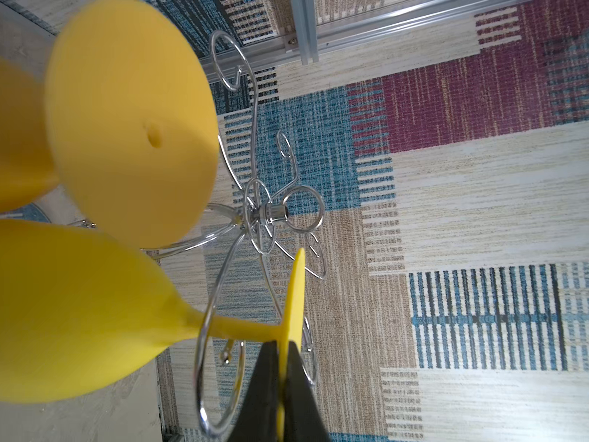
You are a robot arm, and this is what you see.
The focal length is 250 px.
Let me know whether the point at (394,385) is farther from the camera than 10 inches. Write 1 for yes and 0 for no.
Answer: 1
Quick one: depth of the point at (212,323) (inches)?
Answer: 4.4 inches
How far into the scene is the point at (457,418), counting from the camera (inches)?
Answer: 17.8 inches
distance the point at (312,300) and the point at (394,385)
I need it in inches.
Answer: 7.9 inches
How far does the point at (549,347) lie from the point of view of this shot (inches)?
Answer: 16.6 inches
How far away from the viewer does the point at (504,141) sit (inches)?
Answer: 16.6 inches
